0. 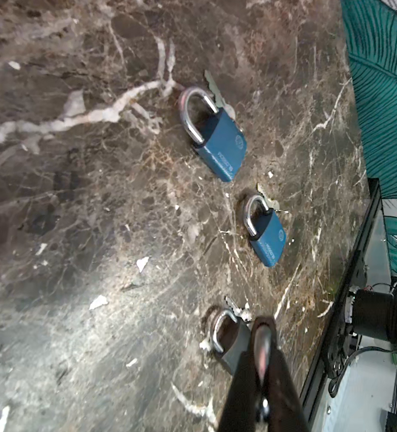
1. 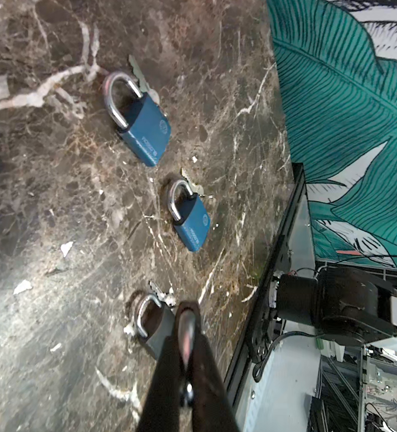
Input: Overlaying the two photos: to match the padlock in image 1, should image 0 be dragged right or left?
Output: left
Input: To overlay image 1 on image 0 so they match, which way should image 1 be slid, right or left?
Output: right
